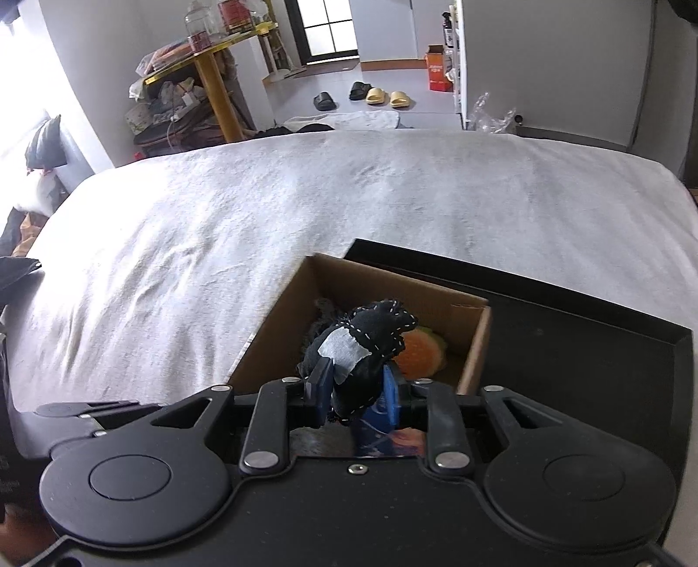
From the viewpoint of this photo, the point at (374, 90) is 162 cm away.
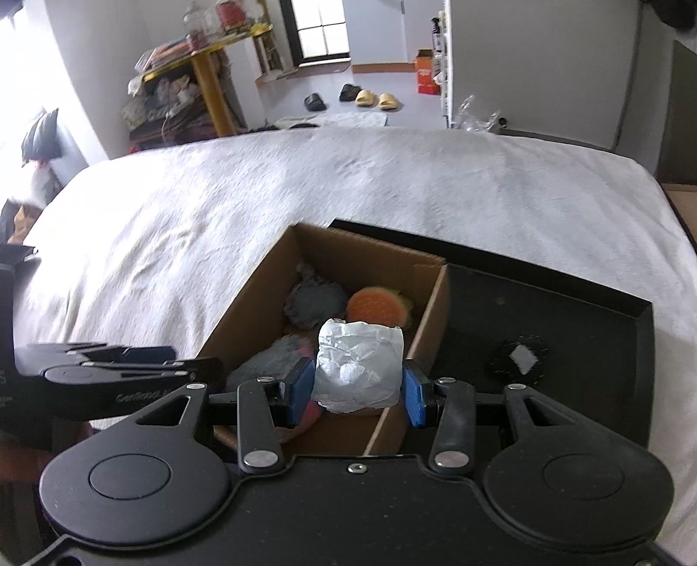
From the viewpoint of this photo, the point at (458, 318) is 31 cm away.
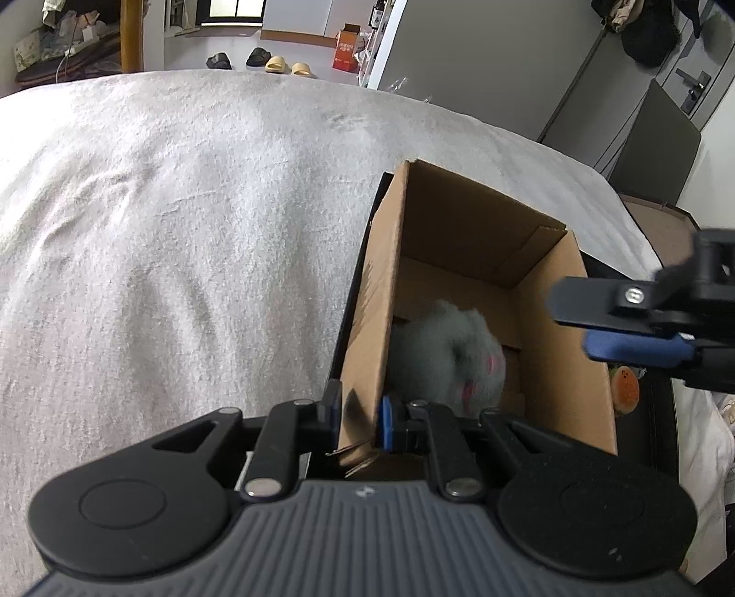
From the viewpoint of this photo, the point at (494, 68) is 113 cm away.
